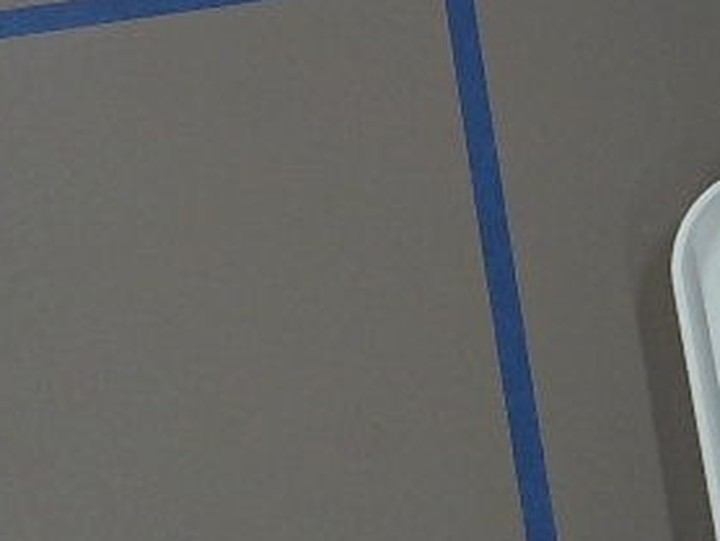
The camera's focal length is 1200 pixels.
| the spot at (x=348, y=337) depth | 40.7 centimeters |
| sensor-to-spot at (x=571, y=309) distance | 40.3 centimeters |
| viewer distance to the spot at (x=348, y=254) | 40.8 centimeters |
| lens-to-spot at (x=32, y=291) distance | 41.3 centimeters |
| the spot at (x=488, y=521) camera depth | 40.3 centimeters |
